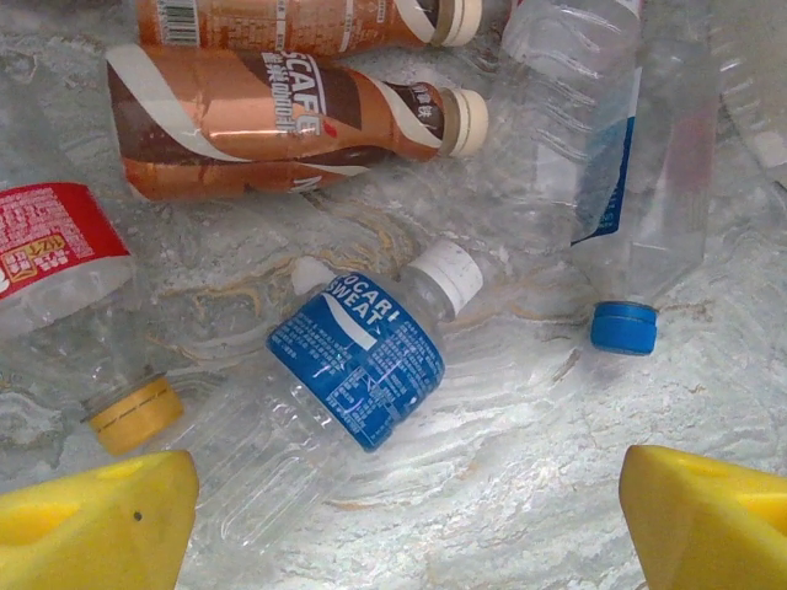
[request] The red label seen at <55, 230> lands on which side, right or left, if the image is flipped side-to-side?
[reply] right
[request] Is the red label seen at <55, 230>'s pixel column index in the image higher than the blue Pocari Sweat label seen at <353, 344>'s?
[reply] no
